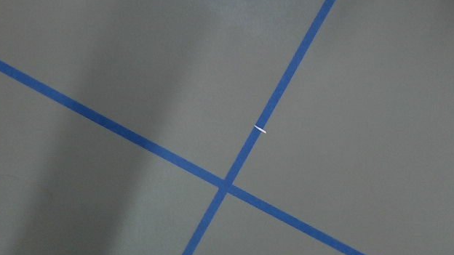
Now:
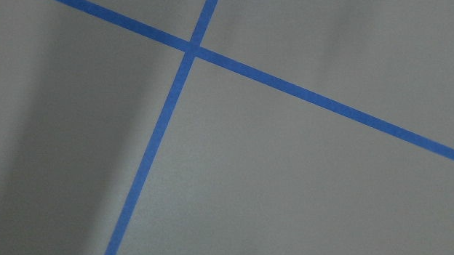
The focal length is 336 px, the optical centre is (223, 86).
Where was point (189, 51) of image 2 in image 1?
[222, 188]
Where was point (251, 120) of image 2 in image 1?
[266, 251]
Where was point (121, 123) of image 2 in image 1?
[157, 242]
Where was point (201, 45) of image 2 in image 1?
[233, 183]
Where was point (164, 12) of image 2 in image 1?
[207, 154]
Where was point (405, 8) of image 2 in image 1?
[401, 170]
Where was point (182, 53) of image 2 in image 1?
[217, 188]
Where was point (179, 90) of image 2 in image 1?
[210, 219]
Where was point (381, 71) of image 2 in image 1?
[377, 219]
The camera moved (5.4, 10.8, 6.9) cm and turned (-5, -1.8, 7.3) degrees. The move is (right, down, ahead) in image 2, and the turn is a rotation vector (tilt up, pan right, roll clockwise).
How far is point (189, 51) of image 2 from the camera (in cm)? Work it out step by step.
In image 1: (222, 188)
Lens distortion: small
With the camera's turn undone = (222, 188) rotated by (5, 1.8, -7.3) degrees = (243, 156)
Disparity in y = 156 − 51 = 105 px
Pixels from centre = 156 − 86 = 70 px
Depth = (focal length × move down − pixels from centre × move ahead) / disparity = (336 × 10.8 − 70 × 6.9) / 105 = (3628.8 − 483) / 105 = 3145.8 / 105 = 30.0 cm
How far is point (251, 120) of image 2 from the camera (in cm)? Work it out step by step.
In image 1: (266, 251)
Lens distortion: small
With the camera's turn undone = (266, 251) rotated by (5, 1.8, -7.3) degrees = (293, 210)
Disparity in y = 210 − 120 = 90 px
Pixels from centre = 210 − 86 = 124 px
Depth = (focal length × move down − pixels from centre × move ahead) / disparity = (336 × 10.8 − 124 × 6.9) / 90 = (3628.8 − 855.6) / 90 = 2773.2 / 90 = 30.8 cm
